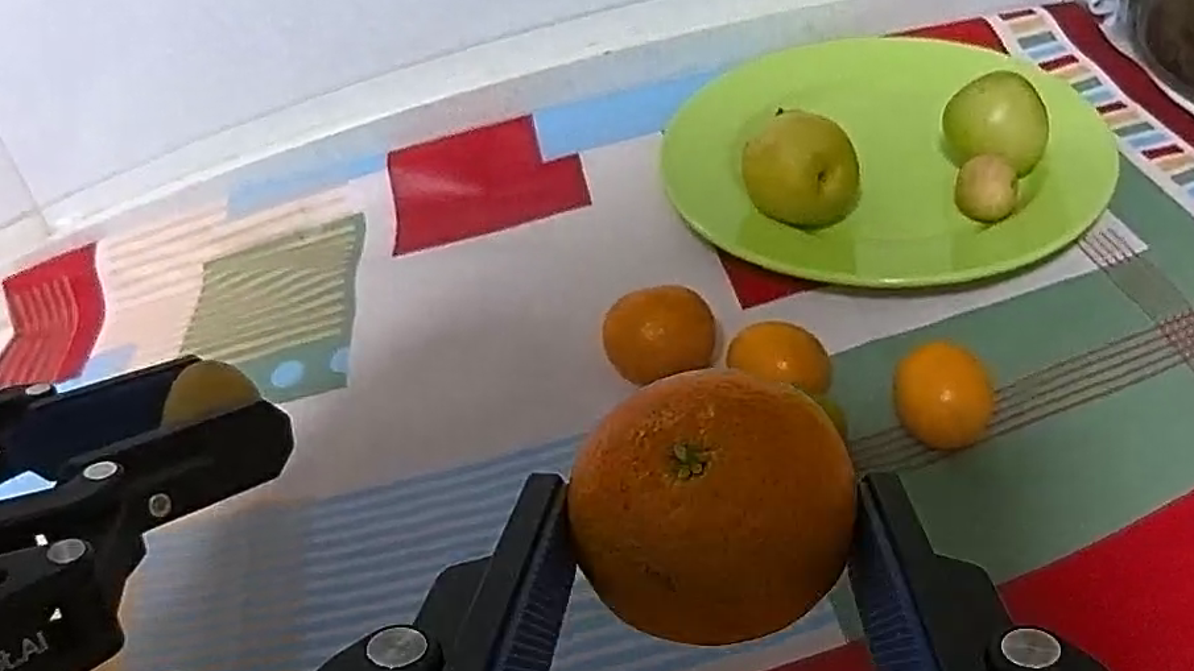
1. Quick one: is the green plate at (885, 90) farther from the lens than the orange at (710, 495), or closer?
farther
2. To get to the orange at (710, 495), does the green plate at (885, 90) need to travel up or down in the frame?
down
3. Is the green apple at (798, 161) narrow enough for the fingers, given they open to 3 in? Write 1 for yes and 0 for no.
1
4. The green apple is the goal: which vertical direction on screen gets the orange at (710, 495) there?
up
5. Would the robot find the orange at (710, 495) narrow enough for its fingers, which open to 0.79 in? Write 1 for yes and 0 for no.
0
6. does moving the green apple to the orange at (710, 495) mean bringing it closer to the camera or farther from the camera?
closer
